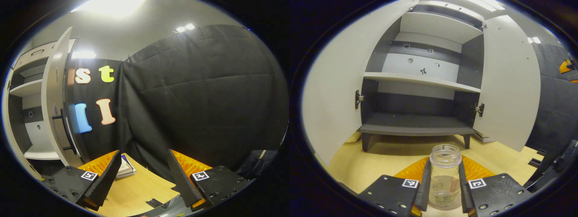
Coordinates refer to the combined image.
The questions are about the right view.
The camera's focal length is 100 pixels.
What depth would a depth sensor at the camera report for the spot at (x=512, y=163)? 25.2 cm
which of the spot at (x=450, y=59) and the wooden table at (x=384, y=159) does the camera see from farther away the spot at (x=450, y=59)
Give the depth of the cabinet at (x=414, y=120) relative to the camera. 42.5 cm
